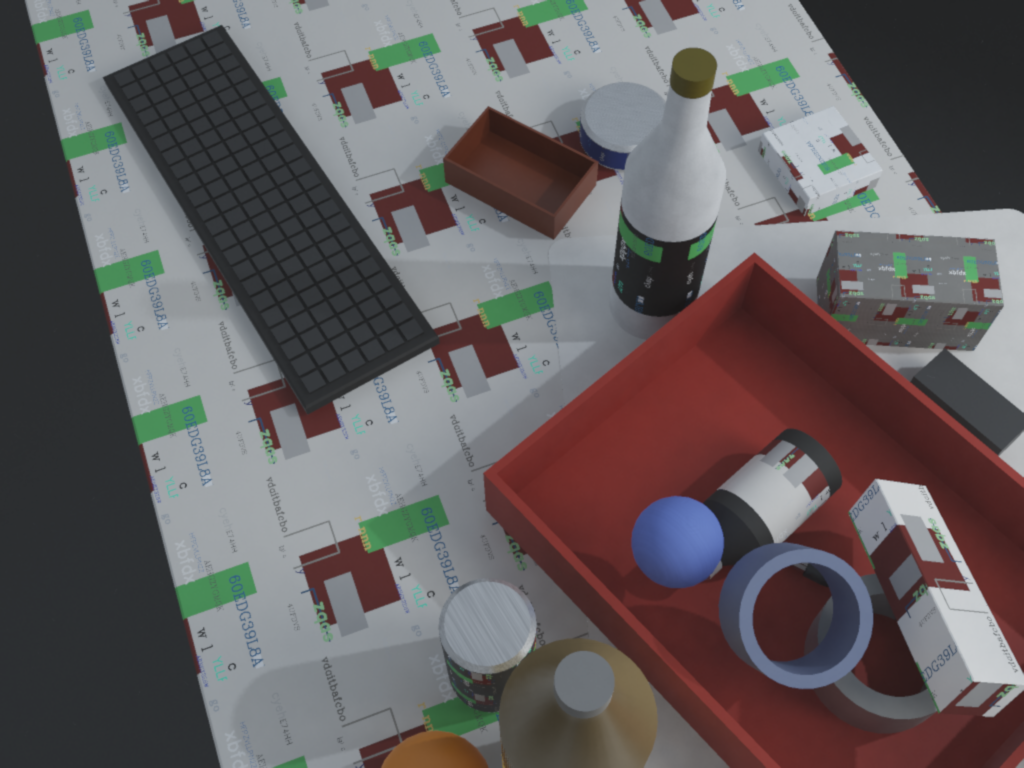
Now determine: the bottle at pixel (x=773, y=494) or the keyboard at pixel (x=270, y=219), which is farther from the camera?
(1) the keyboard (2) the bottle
1
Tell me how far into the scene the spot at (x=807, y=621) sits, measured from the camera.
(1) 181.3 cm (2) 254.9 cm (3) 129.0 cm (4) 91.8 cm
4
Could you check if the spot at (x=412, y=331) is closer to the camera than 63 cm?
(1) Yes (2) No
2
